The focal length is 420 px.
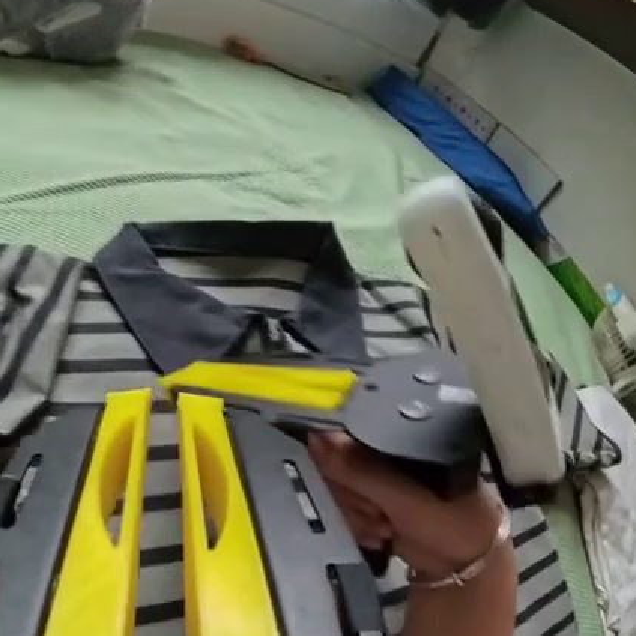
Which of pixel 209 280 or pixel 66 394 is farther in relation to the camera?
pixel 209 280

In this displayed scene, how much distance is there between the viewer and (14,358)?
0.25m

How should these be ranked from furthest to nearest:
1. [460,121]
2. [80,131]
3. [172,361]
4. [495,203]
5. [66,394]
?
1. [460,121]
2. [495,203]
3. [80,131]
4. [172,361]
5. [66,394]

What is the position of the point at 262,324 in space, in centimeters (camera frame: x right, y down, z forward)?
(-5.0, 0.5, 38.7)

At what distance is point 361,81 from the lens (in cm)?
166.0

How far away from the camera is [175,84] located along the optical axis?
885 millimetres

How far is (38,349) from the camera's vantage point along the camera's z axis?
0.905 ft

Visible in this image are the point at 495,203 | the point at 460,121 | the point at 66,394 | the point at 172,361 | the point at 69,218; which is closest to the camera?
the point at 66,394

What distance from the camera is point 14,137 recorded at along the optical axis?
48.0cm

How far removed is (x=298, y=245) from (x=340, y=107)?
99.5cm

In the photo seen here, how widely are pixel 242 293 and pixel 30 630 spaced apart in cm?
39.8

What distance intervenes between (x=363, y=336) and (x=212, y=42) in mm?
1312

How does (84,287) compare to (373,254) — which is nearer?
(84,287)

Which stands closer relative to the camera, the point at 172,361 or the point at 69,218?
the point at 172,361

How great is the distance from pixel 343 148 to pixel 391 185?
147 mm

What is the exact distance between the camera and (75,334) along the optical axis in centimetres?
30.9

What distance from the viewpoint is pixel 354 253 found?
61.5cm

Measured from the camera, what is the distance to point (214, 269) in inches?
17.12

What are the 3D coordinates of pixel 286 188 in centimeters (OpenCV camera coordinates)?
(-4.3, -21.3, 70.1)

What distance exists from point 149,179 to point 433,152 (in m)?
1.13

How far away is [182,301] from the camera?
37.7 centimetres

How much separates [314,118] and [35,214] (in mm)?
863

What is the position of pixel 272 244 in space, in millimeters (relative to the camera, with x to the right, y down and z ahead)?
(-47, -81, 472)
